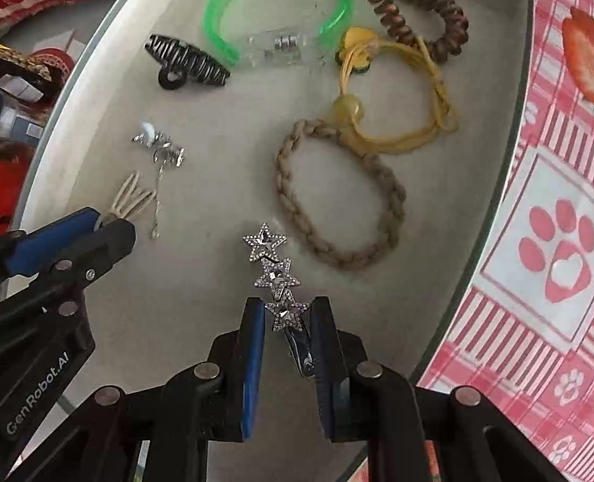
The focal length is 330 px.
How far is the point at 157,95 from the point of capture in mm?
152

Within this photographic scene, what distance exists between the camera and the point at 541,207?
0.113 meters

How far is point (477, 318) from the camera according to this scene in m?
0.119

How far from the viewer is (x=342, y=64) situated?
0.412 feet

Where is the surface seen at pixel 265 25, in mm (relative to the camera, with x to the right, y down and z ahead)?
(-15, -108, 138)

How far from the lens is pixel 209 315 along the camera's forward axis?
0.138m

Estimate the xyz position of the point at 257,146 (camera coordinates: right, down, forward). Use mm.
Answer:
(-17, -41, 137)

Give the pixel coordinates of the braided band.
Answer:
(342, 193)

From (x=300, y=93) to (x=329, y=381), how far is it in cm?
11.5

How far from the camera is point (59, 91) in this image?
1.489ft

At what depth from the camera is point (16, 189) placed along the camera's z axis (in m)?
0.346

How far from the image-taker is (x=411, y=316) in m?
0.119

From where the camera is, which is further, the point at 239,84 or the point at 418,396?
the point at 239,84

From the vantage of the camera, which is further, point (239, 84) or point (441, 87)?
point (239, 84)

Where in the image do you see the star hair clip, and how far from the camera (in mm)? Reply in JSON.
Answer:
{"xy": [275, 270], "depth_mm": 129}

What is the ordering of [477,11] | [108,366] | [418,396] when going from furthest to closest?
[108,366]
[477,11]
[418,396]

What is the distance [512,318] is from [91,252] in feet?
0.590

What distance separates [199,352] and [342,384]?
0.087 m

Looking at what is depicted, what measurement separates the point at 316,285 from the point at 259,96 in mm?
87
